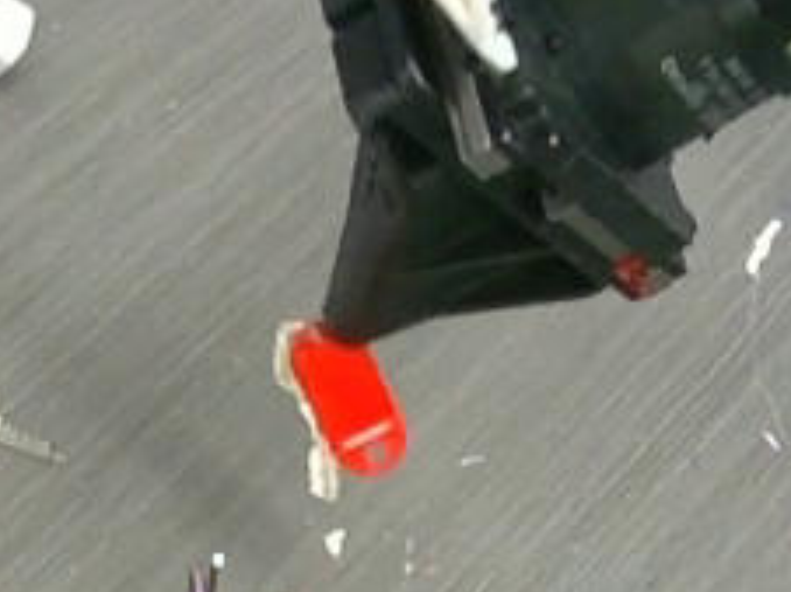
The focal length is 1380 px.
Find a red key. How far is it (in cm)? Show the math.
Position in the image: (344, 390)
Endpoints: (313, 325), (385, 469)
Span in pixels = sqrt((385 - 313)^2 + (469 - 325)^2) = 161 px
Actual span: about 4.6 cm
Depth = focal length * actual span / span in pixels = 1380 * 4.6 / 161 = 39.4 cm
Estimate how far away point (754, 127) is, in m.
0.603
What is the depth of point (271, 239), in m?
0.558
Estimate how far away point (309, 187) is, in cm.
56.9
